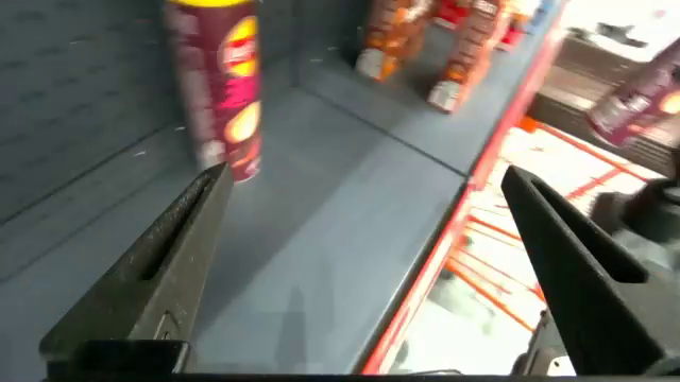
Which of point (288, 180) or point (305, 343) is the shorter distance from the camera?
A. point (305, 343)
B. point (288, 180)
A
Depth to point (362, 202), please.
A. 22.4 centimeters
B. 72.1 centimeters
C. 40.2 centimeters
C
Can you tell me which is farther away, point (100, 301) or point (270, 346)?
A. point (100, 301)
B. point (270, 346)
B
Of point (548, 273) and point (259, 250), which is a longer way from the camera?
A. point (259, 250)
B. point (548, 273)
A
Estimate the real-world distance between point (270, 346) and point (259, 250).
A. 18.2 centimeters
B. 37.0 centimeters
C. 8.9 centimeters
C
